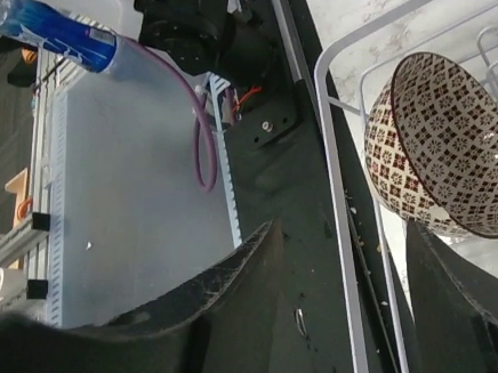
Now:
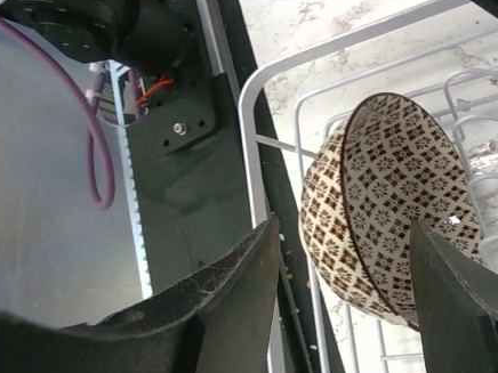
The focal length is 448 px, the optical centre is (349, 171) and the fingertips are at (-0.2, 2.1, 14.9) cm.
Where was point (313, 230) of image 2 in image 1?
[379, 170]
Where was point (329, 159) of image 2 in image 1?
[382, 110]
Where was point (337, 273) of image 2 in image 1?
[404, 199]
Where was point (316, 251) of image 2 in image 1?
[384, 186]
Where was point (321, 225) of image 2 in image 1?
[385, 163]
